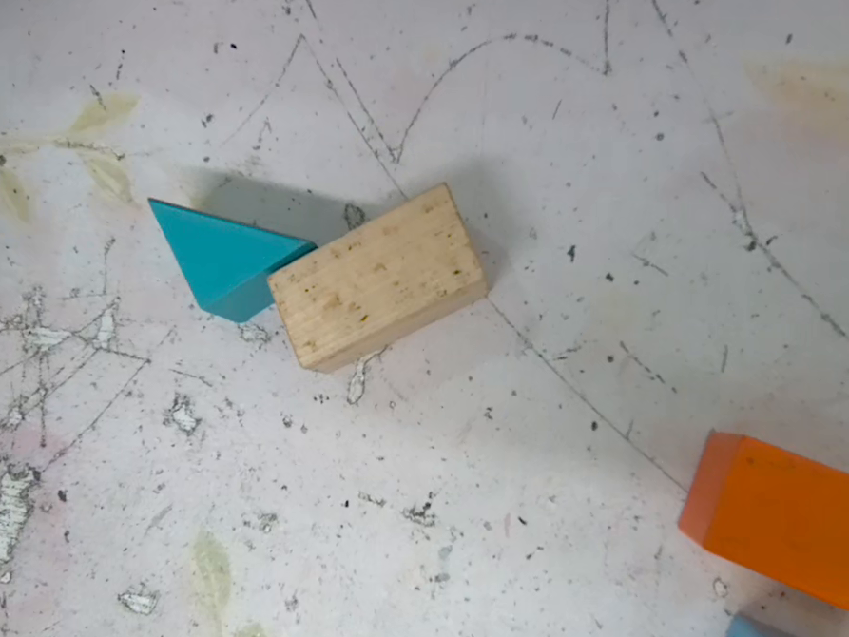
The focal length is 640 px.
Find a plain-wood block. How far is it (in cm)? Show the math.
Position in the image: (400, 272)
Edge pixels: (286, 329), (468, 237)
Size in pixels = √((468 - 286)² + (329 - 237)²) = 204 px
Real size ≈ 5.9 cm
Depth = focal length × real size / size in pixels = 640 × 5.9 / 204 = 18.5 cm
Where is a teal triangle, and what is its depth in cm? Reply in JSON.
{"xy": [229, 256], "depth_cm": 19.6}
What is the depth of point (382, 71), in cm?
22.2
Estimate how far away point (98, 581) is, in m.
0.231
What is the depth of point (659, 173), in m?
0.201
